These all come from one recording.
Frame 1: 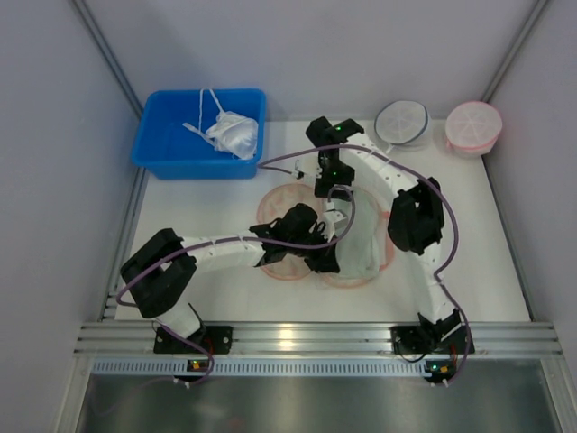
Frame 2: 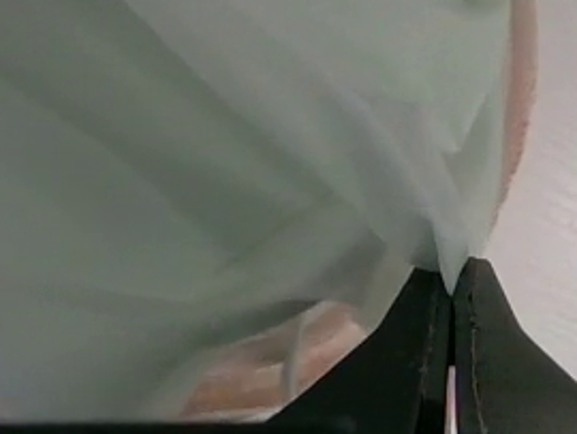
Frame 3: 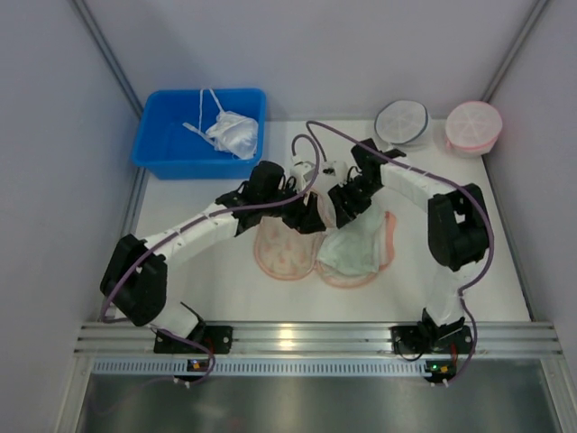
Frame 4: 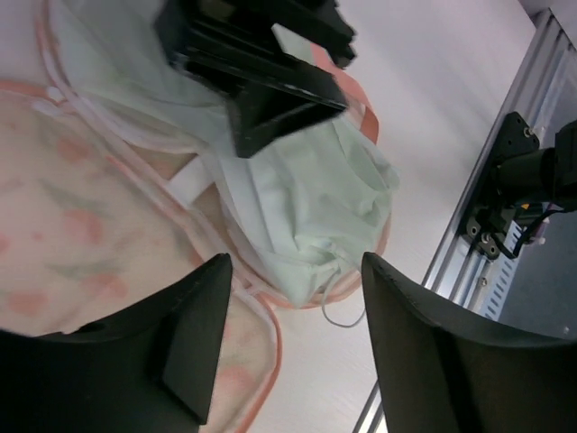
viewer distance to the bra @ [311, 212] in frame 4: 27.0 cm
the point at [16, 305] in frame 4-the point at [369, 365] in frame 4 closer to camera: the point at [16, 305] in frame 4
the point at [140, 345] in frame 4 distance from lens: 6.5 cm
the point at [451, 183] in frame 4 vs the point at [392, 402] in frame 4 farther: the point at [451, 183] in frame 4
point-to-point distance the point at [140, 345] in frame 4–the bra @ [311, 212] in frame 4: 21.1 cm
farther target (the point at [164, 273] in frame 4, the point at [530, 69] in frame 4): the point at [530, 69] in frame 4
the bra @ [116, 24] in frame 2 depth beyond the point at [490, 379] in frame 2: 7.4 cm
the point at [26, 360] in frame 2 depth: 16.4 cm
